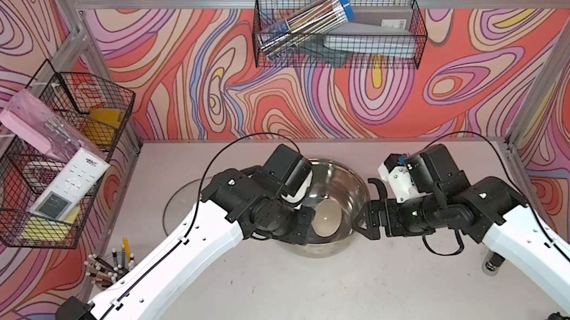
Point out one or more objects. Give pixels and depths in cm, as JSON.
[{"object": "yellow object in basket", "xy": [101, 124], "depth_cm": 79.2}, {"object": "tube of straws blue cap", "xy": [334, 11], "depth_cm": 78.8}, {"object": "white remote control", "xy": [78, 175], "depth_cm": 69.3}, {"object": "pink box in basket", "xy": [31, 116], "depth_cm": 68.5}, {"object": "grey white box in basket", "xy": [385, 30], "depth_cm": 90.0}]
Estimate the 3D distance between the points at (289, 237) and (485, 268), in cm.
55.7
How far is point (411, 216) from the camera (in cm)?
64.4
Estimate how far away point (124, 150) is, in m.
1.215
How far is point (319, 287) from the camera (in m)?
0.935
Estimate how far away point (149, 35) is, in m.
0.992
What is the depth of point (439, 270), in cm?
95.5
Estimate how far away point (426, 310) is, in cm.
89.9
